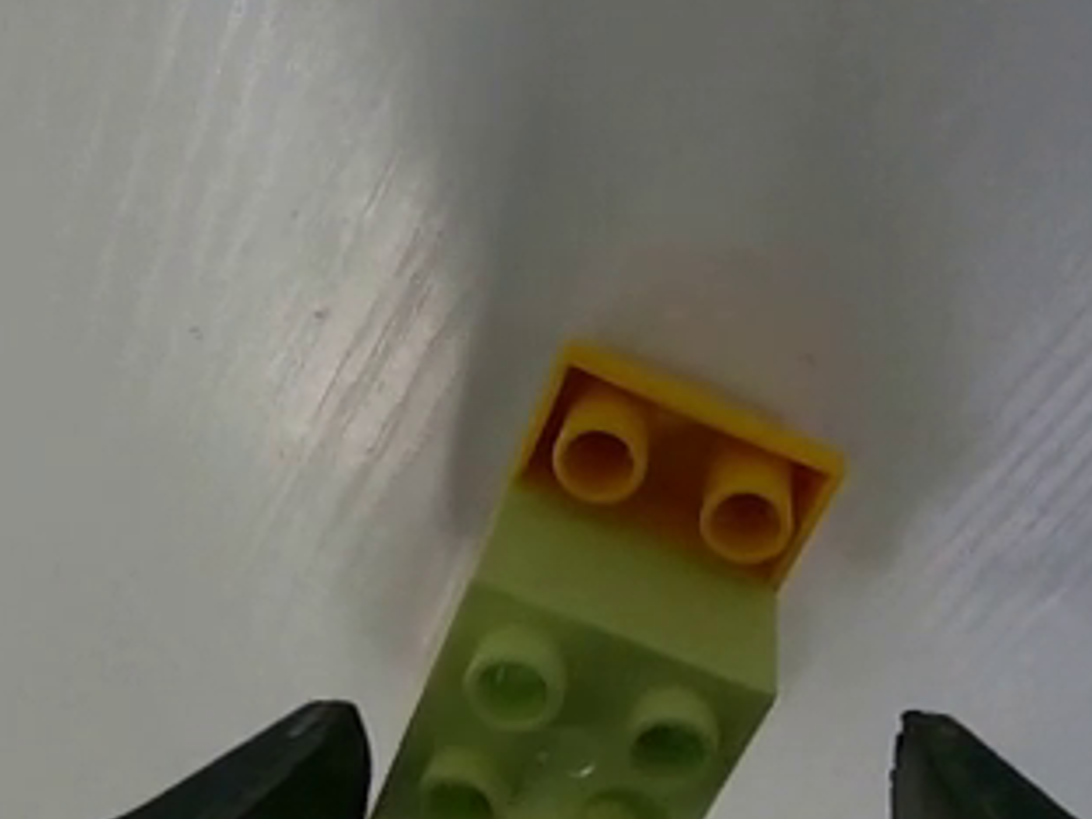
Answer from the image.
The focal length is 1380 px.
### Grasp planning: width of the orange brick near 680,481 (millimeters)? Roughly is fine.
16

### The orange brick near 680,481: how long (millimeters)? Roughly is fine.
31

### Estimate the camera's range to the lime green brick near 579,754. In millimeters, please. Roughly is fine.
137

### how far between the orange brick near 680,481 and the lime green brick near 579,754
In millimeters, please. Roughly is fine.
30

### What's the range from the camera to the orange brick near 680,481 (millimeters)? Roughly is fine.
142

